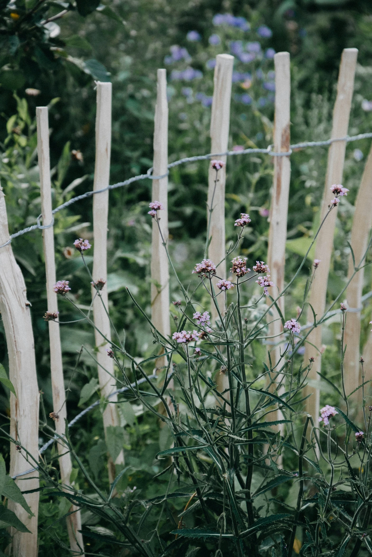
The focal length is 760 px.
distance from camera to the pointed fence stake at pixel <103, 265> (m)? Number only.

1.64

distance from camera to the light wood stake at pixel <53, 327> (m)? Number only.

1.57

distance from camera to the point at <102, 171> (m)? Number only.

1.60

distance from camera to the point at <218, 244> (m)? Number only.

1.73

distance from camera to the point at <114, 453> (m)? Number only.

1.67

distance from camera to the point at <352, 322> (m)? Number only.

1.96

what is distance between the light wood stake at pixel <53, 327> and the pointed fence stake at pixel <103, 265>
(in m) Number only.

0.18

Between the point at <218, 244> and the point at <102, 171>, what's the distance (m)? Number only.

0.32

